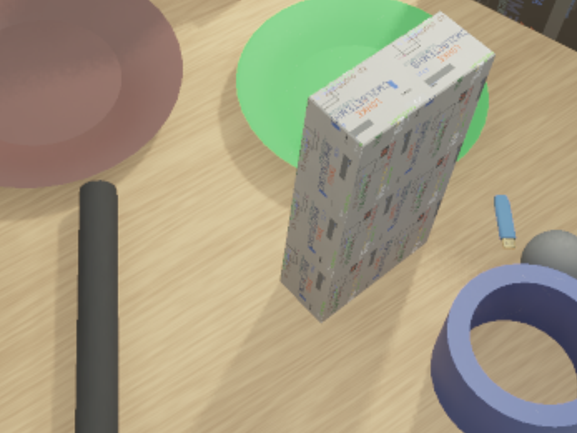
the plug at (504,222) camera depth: 68.6 centimeters
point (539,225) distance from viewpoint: 69.4 centimeters
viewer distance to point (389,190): 55.7 centimeters
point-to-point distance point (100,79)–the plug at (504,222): 29.7 centimeters
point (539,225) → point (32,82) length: 36.4 centimeters
